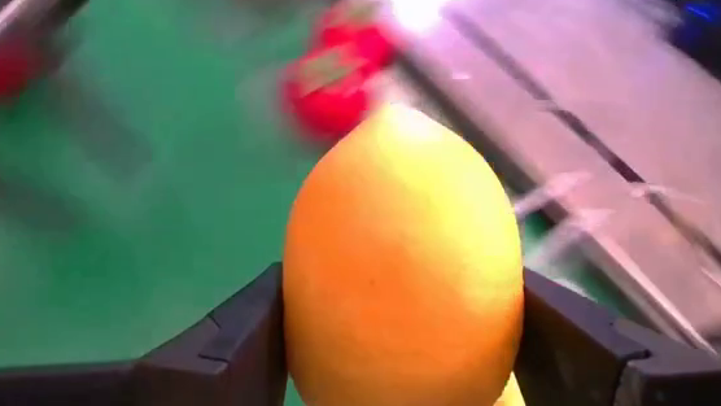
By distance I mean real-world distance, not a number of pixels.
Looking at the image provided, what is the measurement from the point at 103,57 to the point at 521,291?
0.393 meters

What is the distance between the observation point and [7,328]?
0.237 metres

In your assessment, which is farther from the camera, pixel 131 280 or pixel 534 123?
pixel 534 123

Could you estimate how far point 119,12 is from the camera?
1.273 ft

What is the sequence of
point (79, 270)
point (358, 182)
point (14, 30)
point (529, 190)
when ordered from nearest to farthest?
point (358, 182) < point (14, 30) < point (79, 270) < point (529, 190)

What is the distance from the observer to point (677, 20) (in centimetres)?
222.0

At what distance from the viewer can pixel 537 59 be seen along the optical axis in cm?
194.8

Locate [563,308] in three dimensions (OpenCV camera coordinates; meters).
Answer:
(0.038, 0.020, 0.077)

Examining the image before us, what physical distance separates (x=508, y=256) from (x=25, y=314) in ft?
0.914

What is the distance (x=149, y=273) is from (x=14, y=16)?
152 millimetres

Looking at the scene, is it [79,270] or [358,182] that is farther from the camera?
[79,270]

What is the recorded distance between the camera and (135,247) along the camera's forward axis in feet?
0.901

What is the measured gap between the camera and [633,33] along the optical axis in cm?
222.7

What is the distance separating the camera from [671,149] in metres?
1.772

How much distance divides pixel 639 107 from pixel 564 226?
1.971 meters

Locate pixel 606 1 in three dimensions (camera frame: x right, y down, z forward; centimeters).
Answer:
(138.7, -113.5, 235.5)

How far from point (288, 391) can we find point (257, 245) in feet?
0.317

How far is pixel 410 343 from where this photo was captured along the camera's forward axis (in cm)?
7.7

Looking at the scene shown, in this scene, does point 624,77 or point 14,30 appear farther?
point 624,77

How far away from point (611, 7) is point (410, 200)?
2874 mm

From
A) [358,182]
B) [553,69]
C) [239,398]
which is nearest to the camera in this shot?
[239,398]

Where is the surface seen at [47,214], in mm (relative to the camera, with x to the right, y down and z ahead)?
(-205, 8, 276)

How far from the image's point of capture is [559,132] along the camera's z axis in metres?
1.703
